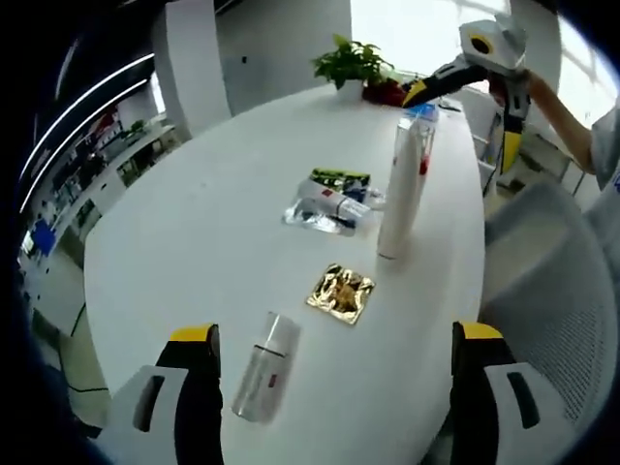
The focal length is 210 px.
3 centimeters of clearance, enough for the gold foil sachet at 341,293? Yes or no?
No.
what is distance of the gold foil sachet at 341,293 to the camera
238 millimeters.
